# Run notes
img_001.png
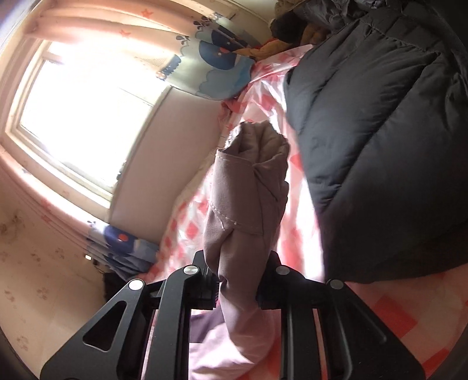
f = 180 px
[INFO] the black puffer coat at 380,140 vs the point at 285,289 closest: the point at 285,289
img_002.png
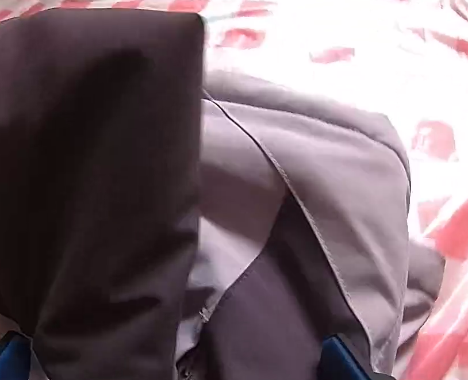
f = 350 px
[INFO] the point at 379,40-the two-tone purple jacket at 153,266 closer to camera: the two-tone purple jacket at 153,266
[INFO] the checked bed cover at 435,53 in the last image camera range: 40.4 centimetres
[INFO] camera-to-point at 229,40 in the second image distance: 41.5 centimetres
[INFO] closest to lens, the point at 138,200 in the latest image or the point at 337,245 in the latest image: the point at 138,200 in the latest image
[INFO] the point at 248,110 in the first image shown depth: 54.1 centimetres
